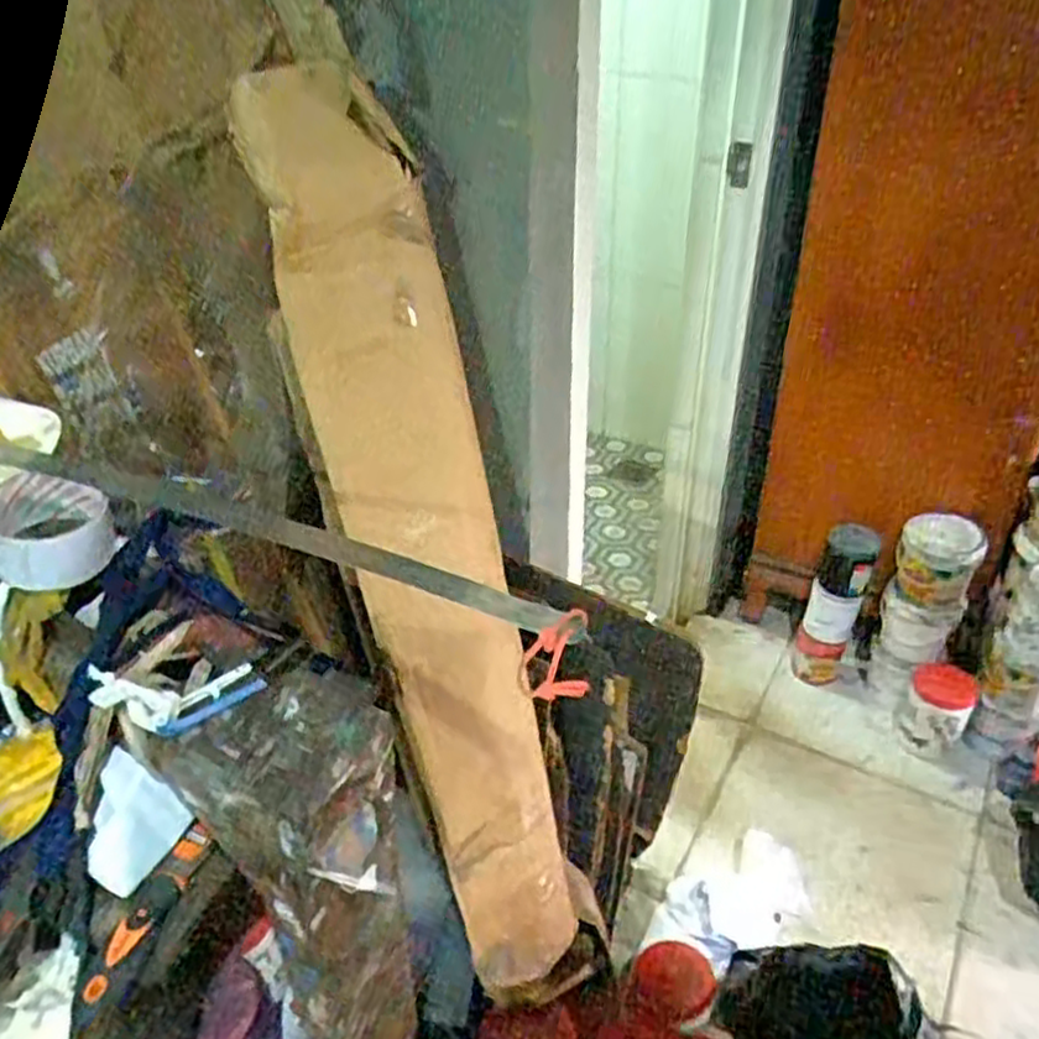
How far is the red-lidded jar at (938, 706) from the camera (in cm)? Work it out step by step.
Edges: (952, 664), (924, 750)
Actual size ≈ 16.0 cm
Size in pixels = sqrt((952 - 924)^2 + (750 - 664)^2) = 90 px
Focal length ≈ 880 px
Distance from the camera = focal length * actual size / size in pixels = 880 * 16.0 / 90 = 156.4 cm
